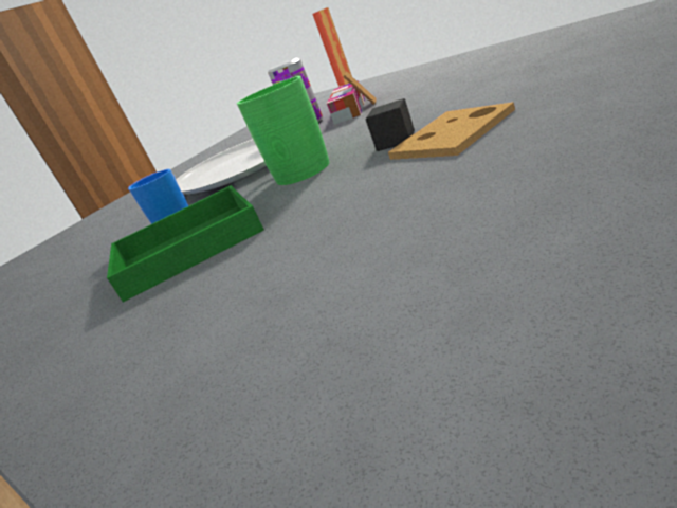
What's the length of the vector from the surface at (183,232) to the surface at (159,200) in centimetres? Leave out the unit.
6
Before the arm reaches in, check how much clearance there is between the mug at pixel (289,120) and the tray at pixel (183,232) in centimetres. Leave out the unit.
6
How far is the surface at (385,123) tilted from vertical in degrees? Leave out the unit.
0
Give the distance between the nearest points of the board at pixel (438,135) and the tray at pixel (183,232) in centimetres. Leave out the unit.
17
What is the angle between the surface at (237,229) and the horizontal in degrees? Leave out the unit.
90
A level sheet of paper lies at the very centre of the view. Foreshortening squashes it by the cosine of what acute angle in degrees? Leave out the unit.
66
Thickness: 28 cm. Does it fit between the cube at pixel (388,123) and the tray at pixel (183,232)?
No.
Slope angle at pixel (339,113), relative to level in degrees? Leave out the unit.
90
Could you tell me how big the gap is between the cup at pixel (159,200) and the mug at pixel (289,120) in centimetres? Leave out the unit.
12
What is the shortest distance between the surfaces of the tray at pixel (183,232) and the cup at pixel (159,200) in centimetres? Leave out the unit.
4
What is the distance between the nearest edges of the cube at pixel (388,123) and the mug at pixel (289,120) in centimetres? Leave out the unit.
7
